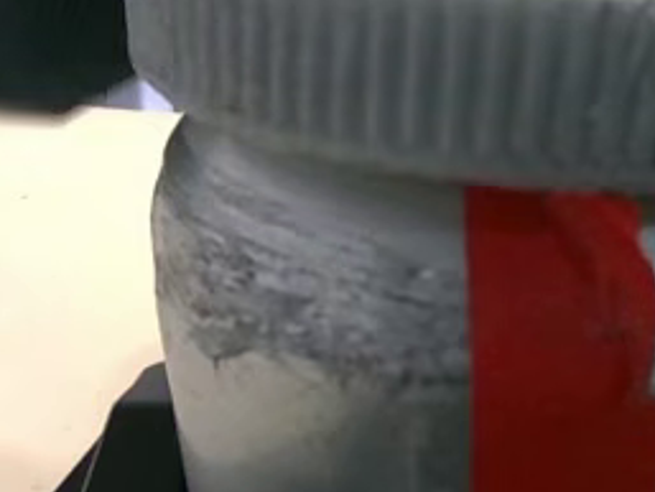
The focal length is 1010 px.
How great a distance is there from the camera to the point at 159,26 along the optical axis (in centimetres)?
5.8

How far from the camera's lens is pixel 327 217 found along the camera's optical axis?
0.056m

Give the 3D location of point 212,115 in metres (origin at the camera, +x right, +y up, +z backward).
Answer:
(-0.006, 0.007, -0.057)

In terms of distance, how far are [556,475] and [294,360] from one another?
0.016 metres

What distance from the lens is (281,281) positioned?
0.186 feet

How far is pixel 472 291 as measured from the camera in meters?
0.053

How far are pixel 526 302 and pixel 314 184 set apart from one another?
13 mm

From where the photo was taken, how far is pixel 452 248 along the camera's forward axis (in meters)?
0.054

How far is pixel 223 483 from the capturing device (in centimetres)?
6.2

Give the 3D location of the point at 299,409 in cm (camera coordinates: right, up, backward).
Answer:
(-0.2, -0.9, -5.7)

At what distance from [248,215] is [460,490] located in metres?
0.020

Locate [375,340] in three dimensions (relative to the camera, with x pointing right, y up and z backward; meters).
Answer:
(0.003, -0.005, -0.055)

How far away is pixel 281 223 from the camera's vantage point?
0.057 m

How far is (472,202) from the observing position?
5.4 cm

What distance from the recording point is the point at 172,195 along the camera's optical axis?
0.204 feet
